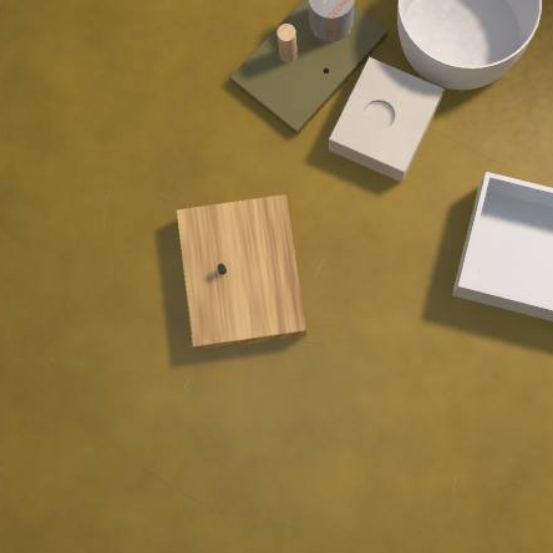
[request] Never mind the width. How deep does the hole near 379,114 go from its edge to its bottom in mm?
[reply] About 4 mm.
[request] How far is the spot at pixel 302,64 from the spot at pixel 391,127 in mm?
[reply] About 93 mm.
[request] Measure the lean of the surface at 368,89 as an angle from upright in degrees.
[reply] About 90 degrees.
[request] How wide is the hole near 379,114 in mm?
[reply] About 25 mm.
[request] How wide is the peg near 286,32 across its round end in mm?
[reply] About 14 mm.
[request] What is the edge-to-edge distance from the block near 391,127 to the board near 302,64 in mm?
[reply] About 7 mm.
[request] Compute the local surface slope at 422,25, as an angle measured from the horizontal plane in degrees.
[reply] About 0 degrees.
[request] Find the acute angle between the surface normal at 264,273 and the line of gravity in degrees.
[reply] About 0 degrees.
